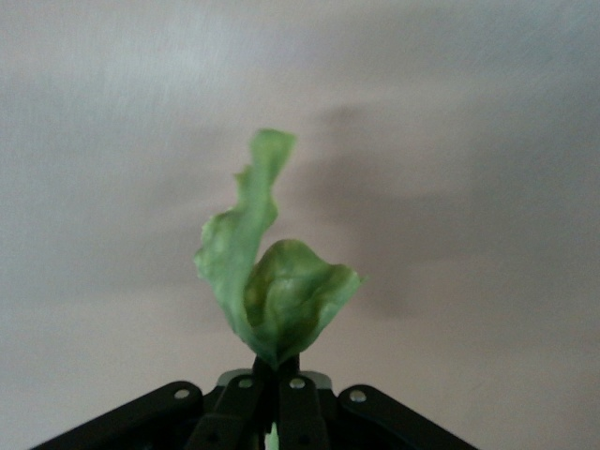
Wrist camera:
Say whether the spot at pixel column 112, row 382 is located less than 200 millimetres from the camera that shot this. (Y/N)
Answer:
N
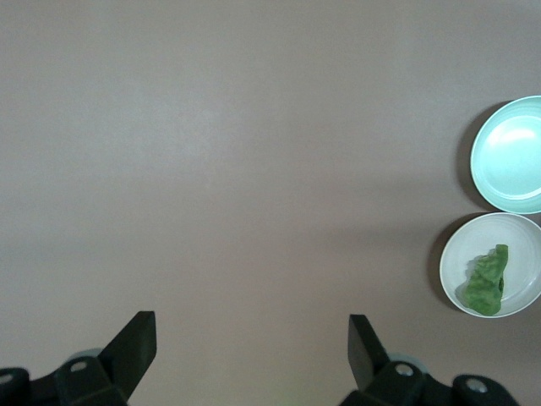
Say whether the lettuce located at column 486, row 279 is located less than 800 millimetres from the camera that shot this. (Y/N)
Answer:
Y
